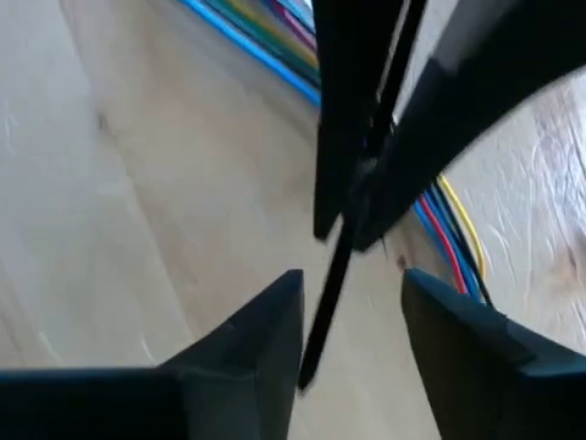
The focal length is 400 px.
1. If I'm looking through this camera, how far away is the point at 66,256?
13.5 cm.
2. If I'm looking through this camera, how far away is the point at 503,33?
6.4 cm.
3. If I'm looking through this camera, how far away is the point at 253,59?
15.0 cm.
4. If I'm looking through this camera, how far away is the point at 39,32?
13.4 cm.
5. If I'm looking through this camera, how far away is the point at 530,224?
18.0 cm.
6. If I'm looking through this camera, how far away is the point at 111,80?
13.9 cm.
